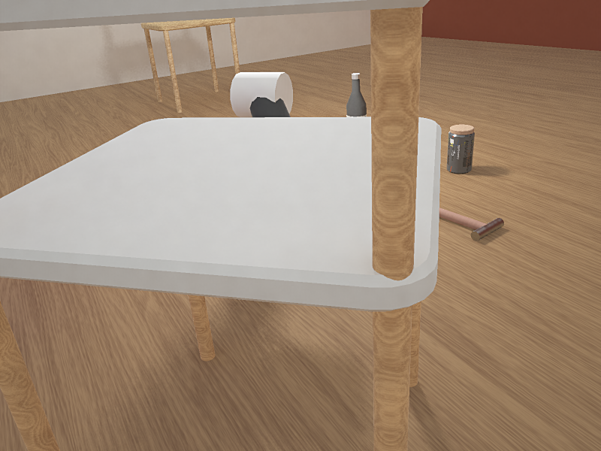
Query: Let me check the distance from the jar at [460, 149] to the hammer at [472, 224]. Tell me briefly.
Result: They're about 0.42 meters apart.
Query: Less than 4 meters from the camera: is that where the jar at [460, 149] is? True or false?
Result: true
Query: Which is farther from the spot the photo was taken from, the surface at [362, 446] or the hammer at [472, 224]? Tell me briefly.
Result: The hammer at [472, 224] is further away.
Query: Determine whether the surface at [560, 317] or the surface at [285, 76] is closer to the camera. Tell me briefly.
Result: The surface at [560, 317] is the nearer one.
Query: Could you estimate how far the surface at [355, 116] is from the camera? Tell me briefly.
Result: Around 1.91 meters.
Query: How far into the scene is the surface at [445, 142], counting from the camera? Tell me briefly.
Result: Around 2.04 meters.
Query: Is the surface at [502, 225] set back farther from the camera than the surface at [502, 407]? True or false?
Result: true
